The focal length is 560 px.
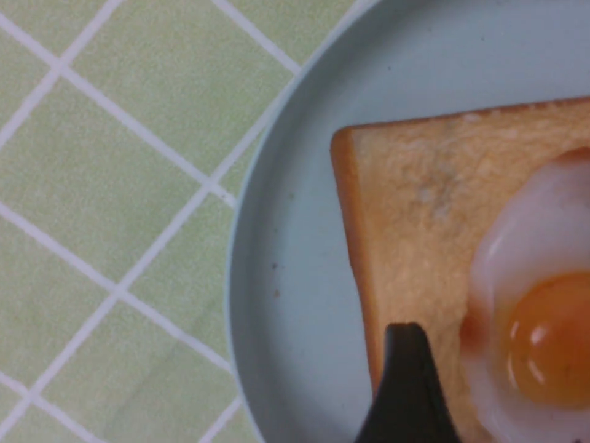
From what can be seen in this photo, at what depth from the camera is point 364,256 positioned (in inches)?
5.70

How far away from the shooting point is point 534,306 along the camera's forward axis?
0.470 ft

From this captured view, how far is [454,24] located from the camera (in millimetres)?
156

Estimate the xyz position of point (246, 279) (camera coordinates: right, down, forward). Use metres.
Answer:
(-0.013, 0.015, 0.149)

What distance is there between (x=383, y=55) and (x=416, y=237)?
5.1cm

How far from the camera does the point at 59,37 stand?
0.149m

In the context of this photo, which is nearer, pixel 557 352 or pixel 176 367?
pixel 557 352

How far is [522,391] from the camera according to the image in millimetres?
145

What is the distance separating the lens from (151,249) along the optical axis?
0.518 ft

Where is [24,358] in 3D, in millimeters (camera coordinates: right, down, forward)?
(-76, 38, 158)

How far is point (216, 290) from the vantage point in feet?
0.529

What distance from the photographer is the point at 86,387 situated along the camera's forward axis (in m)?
0.161

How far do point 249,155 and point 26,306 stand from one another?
0.074 m

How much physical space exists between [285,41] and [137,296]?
0.082 meters

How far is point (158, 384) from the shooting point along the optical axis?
0.163 meters

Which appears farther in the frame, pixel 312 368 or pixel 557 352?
pixel 312 368

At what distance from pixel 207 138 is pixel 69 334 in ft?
0.221

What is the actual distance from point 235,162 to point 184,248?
0.028 meters

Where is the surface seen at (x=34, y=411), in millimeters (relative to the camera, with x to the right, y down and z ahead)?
(-74, 54, 160)

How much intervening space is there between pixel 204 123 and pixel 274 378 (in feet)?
0.241
